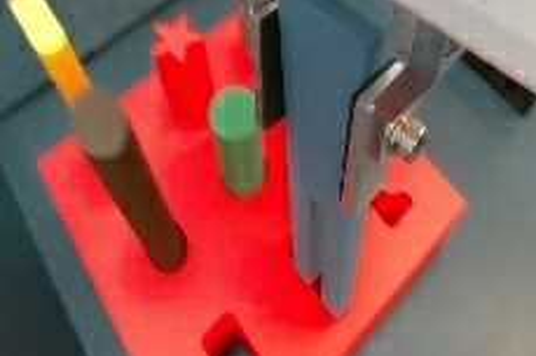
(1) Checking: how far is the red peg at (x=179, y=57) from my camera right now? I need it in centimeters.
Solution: 24.5 cm
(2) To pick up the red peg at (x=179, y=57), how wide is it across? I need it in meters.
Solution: 0.034 m
